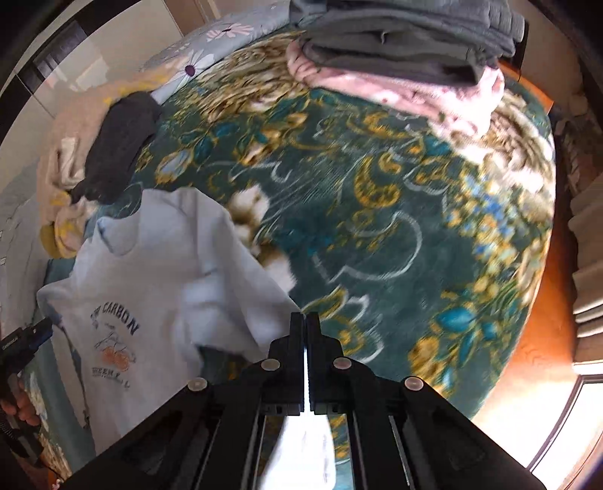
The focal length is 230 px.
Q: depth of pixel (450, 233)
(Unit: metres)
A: The depth is 0.175 metres.
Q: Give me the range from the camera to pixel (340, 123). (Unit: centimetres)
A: Looks like 23.7 centimetres.
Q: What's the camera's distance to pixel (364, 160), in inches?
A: Around 8.4 inches.
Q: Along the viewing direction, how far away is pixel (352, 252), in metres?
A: It's roughly 0.187 metres from the lens.
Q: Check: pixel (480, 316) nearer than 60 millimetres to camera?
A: No
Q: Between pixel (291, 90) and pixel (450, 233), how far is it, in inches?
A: Roughly 11.8 inches.
